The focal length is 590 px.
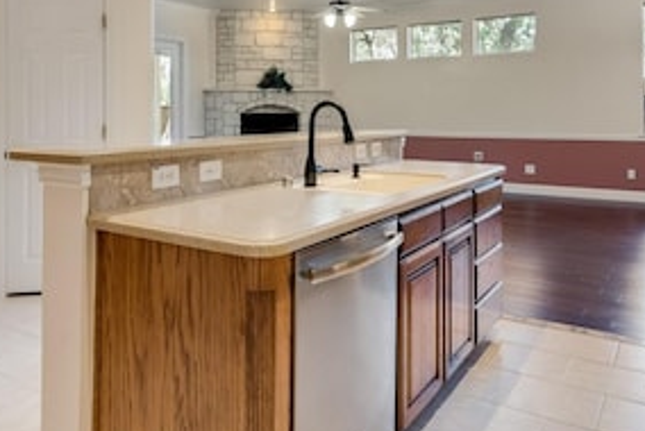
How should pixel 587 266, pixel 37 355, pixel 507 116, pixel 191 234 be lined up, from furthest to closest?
pixel 507 116, pixel 587 266, pixel 37 355, pixel 191 234

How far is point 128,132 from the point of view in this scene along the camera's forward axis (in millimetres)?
3548

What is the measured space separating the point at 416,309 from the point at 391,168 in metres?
1.07

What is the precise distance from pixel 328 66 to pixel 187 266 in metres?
8.37

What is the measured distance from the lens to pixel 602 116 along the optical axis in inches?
293

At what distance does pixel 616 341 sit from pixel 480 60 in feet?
18.9

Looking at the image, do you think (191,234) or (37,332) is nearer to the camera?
(191,234)

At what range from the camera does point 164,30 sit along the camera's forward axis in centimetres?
821

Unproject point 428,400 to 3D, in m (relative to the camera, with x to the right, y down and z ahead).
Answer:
(0.37, 0.64, 2.31)

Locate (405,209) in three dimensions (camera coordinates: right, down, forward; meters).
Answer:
(0.27, -0.03, 2.01)

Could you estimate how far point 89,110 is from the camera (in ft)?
11.4

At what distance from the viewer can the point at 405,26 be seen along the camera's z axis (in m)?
8.69

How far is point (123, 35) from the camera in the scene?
135 inches

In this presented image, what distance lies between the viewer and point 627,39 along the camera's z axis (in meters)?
7.09

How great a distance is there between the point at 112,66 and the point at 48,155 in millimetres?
2081

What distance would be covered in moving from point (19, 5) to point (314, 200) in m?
2.50

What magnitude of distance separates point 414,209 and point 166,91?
733 cm

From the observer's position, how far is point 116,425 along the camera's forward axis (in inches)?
67.6

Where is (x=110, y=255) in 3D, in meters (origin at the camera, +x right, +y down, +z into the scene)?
(-0.59, 0.10, 1.64)

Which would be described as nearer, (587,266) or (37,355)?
(37,355)

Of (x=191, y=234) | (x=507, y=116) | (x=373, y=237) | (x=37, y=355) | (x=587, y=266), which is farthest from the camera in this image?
(x=507, y=116)

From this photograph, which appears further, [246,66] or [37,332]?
[246,66]

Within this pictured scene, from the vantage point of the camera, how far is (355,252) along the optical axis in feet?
5.59
